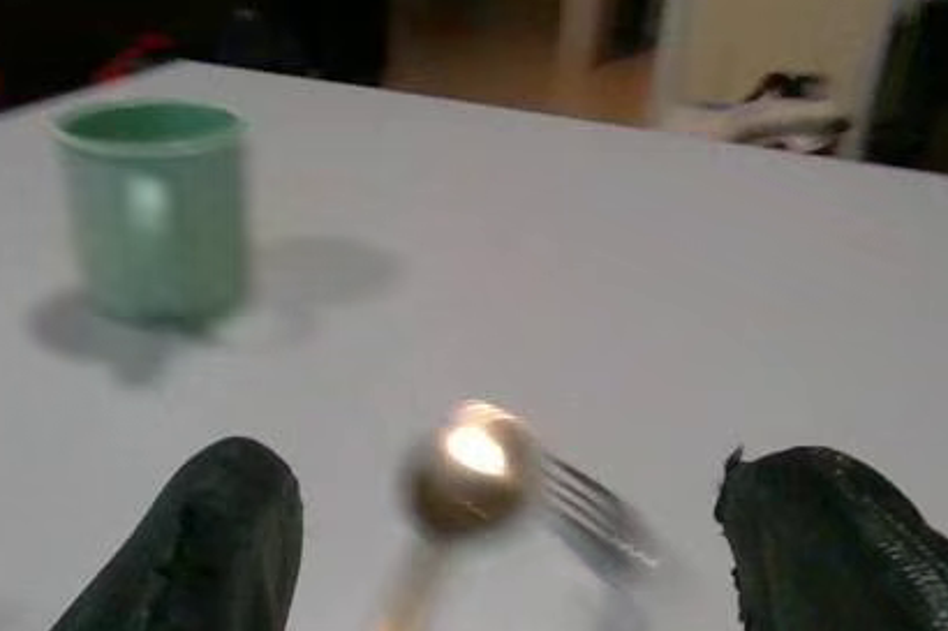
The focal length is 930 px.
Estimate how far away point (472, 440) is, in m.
0.30
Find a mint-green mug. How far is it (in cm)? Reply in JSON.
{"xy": [153, 167], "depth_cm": 34.8}
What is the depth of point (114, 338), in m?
0.38
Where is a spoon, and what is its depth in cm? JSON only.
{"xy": [472, 474], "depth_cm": 28.6}
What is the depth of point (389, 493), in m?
0.30
